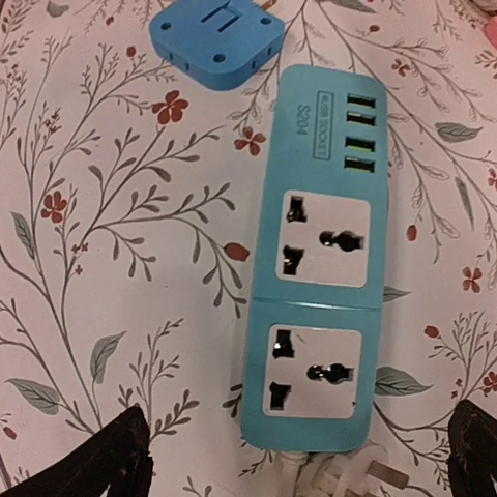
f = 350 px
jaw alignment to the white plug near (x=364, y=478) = 2.8 cm right, 5.4 cm down
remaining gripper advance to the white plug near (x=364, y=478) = 0.9 cm
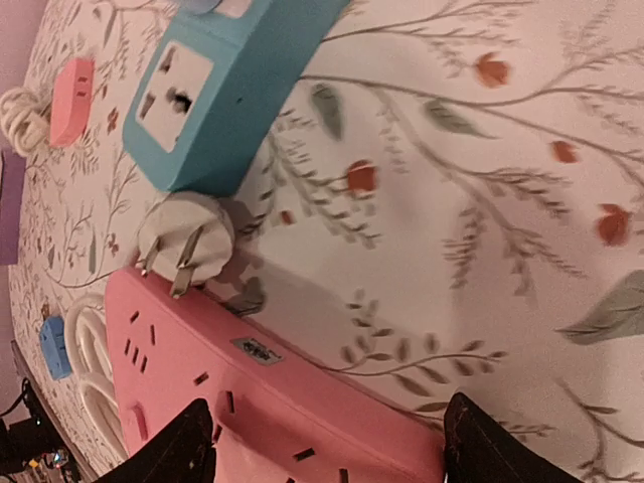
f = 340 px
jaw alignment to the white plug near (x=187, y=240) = 4.8 cm left, 3.9 cm up
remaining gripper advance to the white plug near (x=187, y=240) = 4.0 cm
